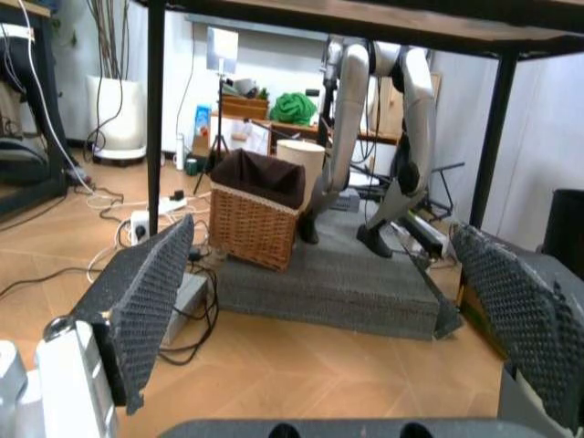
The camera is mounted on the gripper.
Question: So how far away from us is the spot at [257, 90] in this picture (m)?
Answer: 2.367 meters.

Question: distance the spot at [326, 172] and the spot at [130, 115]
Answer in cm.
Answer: 186.7 centimeters.

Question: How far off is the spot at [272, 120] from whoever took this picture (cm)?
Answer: 236.9 centimeters.

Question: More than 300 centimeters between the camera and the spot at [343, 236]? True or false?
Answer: False.

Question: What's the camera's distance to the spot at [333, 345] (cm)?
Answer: 96.3 centimeters.

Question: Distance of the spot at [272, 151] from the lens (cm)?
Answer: 247.4 centimeters.

